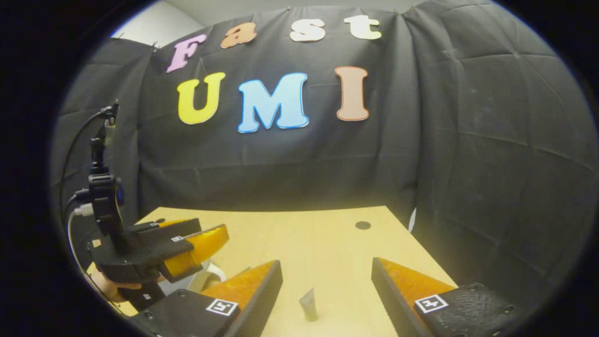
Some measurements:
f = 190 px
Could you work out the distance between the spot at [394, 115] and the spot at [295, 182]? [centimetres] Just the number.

60.5

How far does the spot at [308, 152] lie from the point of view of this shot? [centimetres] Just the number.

85.5

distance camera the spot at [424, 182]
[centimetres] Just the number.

72.9

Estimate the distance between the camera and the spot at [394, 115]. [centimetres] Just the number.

76.5

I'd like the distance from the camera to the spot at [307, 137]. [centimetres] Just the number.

83.8

